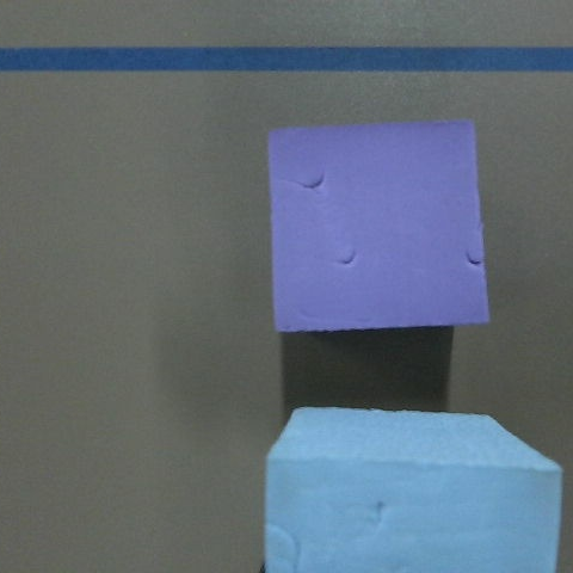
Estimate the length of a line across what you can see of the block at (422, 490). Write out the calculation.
Actual span: about 6.5 cm
Edge pixels: (266, 490), (560, 490)
Span in the image = 560 - 266 = 294 px
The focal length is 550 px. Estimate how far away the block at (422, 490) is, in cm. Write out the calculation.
Depth = focal length * actual span / span in the image = 550 * 6.5 / 294 = 12.2 cm
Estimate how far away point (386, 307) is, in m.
0.16
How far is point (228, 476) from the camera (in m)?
0.21
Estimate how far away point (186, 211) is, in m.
0.22
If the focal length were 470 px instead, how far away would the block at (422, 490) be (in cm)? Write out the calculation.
Depth = focal length * actual span / span in the image = 470 * 6.5 / 294 = 10.4 cm
